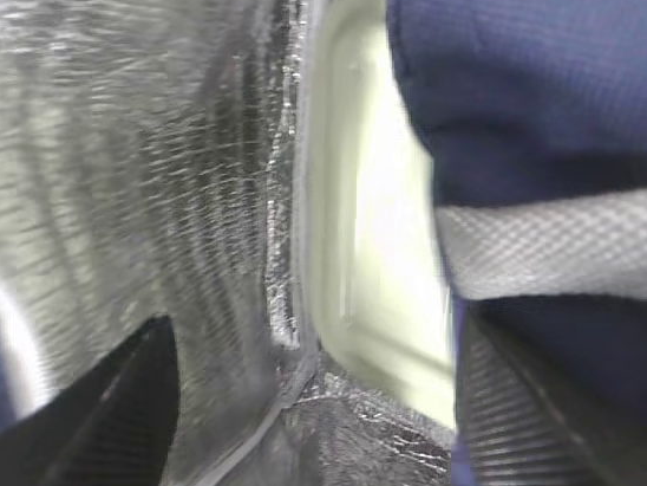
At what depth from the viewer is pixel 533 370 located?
9.3 cm

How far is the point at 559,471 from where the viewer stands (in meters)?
0.076

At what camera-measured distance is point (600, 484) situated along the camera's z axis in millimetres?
66

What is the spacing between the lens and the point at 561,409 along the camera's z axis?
83mm

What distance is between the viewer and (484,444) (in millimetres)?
105

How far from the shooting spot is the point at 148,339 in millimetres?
104

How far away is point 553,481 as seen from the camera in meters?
0.078

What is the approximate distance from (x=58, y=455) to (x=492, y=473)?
0.070 m

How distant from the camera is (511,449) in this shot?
3.67 inches

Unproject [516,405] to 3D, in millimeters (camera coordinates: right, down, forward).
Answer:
(30, 25, 91)

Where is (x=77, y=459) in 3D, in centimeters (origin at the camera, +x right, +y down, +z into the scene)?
(-3.1, 2.7, 7.4)

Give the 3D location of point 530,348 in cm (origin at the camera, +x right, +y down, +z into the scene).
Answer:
(3.6, 1.8, 10.1)

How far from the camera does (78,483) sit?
7.4 centimetres
